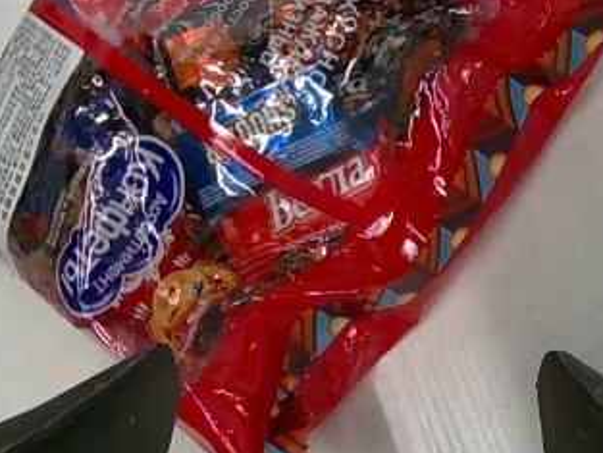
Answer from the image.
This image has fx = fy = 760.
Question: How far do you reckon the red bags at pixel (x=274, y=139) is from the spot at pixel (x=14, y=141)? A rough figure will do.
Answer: Approximately 11 cm.

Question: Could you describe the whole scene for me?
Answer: A crinkled, glossy package with red edges and a colourful printed design lies at an angle across a whitish surface. It has a blue label with white Cyrillic lettering, a cartoon-like orange character and a white panel of small print. Two dark gripper fingers reach in from the lower left and lower right.

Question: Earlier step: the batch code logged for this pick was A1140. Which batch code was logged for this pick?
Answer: A1140

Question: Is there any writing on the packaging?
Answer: Yes, there is writing on it.

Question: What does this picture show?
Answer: It shows a shiny, mostly red plastic package with Cyrillic writing lying on a pale surface, with dark gripper fingers at the bottom edge.

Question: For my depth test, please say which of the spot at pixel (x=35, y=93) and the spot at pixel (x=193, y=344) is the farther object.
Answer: It's the spot at pixel (x=35, y=93).

